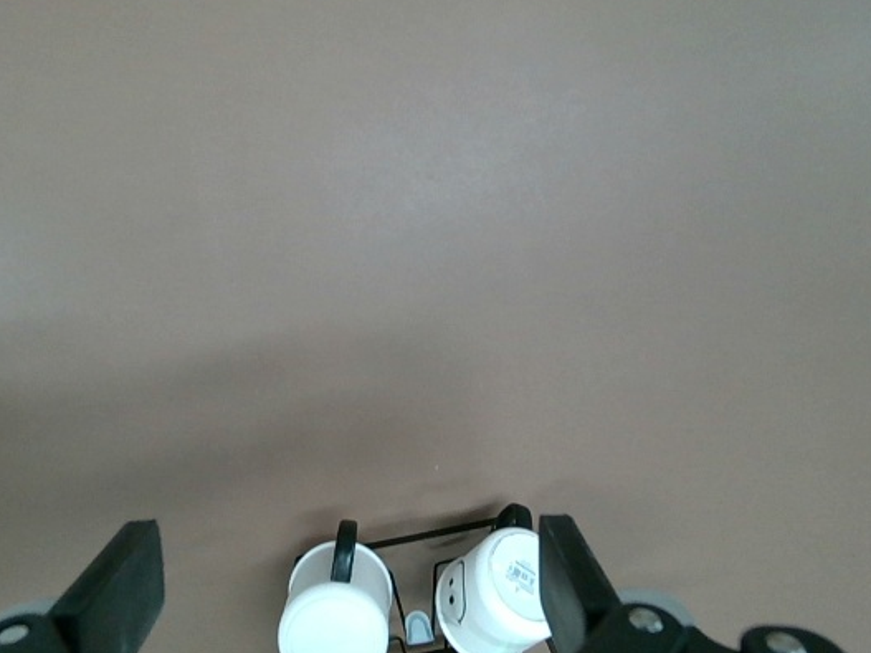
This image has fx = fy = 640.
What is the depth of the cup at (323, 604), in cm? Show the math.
Real span ≈ 8.4 cm
Edges: (287, 601), (390, 610)
Apparent span = √((390 - 287)² + (610 - 601)²) = 103 px
Distance from the camera = focal length · real span / apparent span = 640 · 8.4 / 103 = 52.2 cm
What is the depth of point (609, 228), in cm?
62.4
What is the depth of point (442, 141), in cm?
61.0
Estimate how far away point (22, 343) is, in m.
0.614
